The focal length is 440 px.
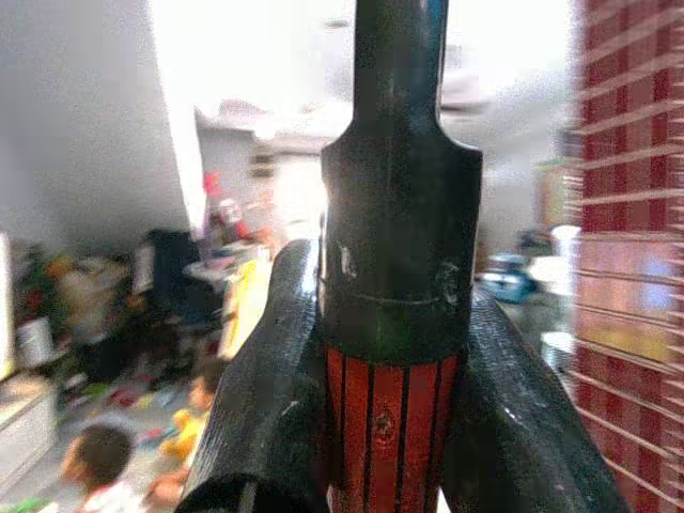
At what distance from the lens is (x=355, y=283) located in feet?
0.19

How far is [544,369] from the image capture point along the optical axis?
60 mm

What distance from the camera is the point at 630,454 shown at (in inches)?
21.10

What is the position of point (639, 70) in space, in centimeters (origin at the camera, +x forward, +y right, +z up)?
(53.3, 36.6, 22.9)

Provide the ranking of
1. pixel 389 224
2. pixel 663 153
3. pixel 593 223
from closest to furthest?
pixel 389 224 → pixel 663 153 → pixel 593 223

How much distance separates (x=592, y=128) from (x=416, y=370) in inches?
26.19

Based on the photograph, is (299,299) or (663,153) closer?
(299,299)

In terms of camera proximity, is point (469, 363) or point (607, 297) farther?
point (607, 297)

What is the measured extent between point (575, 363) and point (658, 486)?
0.17 m

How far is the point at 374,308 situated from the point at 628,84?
0.65 m

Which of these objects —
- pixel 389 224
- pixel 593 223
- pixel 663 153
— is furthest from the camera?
pixel 593 223

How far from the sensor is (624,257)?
550 millimetres

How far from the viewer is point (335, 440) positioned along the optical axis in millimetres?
64

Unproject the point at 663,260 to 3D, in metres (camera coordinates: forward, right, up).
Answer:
(0.498, 0.369, -0.006)

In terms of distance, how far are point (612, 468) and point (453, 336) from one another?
2.161ft

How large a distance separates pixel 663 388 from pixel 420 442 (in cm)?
57.2

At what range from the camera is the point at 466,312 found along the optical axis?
6.1cm

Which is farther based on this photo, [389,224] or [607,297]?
[607,297]

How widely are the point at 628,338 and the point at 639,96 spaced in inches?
11.84

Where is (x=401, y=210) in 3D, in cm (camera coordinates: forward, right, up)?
(5.5, 0.7, 0.6)

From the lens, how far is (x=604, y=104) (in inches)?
22.90

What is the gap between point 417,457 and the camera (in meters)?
0.06

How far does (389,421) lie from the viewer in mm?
61
